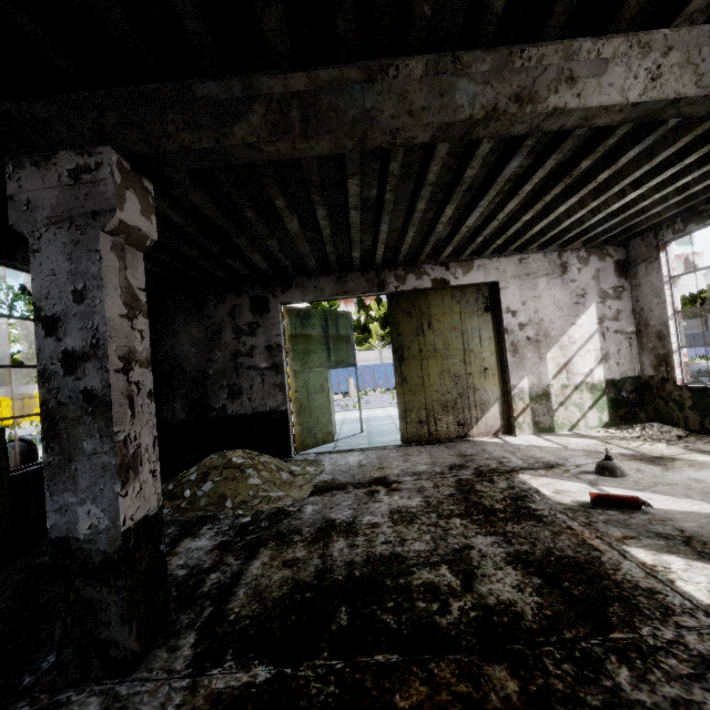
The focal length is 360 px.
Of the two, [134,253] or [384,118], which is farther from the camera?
[134,253]

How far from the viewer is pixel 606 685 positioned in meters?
2.16

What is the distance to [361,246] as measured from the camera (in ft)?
25.3

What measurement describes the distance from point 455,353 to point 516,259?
9.15ft

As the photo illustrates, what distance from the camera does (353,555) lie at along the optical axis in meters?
3.95

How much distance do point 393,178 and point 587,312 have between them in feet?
22.4

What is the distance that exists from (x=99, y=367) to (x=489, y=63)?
372 cm

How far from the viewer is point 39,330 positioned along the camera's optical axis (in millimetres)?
2670

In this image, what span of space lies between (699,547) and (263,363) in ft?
26.3

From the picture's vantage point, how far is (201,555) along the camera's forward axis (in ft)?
14.1

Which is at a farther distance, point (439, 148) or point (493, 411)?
point (493, 411)

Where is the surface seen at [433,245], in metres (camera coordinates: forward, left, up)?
(8.11, -1.79, 2.50)

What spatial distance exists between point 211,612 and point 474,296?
8.34 metres

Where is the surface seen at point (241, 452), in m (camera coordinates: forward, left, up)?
(6.97, 2.23, -1.91)

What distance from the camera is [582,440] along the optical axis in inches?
305

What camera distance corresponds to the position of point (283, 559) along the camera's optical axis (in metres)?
4.00

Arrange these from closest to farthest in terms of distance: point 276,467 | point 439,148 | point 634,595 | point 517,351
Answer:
point 634,595 → point 439,148 → point 276,467 → point 517,351

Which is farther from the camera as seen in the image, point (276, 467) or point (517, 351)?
point (517, 351)

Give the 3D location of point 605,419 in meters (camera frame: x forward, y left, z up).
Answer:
(8.73, -6.15, -1.60)

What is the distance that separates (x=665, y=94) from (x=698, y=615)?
3.98 metres

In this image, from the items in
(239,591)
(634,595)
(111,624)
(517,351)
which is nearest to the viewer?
(111,624)

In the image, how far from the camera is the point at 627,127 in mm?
4055

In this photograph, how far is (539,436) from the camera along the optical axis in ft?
28.0
